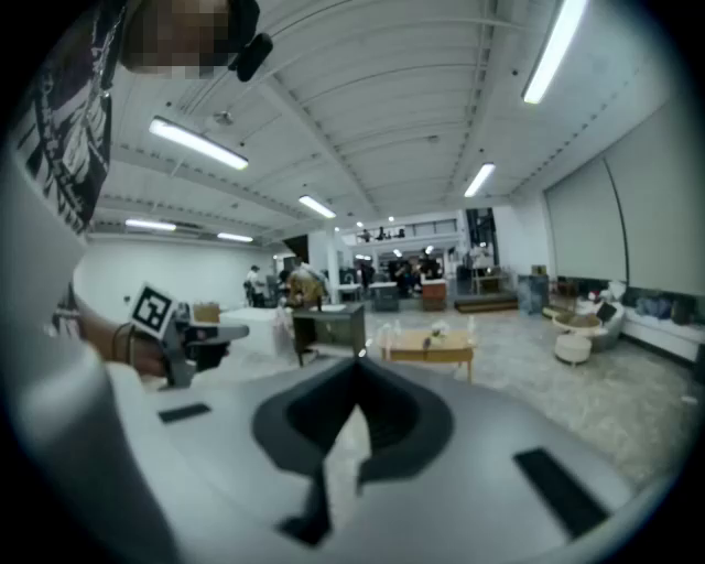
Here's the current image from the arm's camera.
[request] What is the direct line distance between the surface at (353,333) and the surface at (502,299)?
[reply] 159.6 inches.
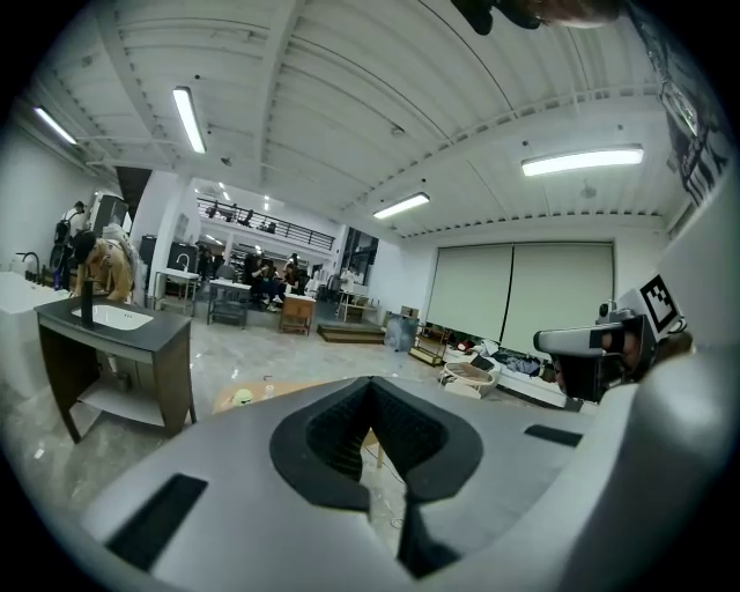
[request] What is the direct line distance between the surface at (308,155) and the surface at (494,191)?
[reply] 108.1 inches.
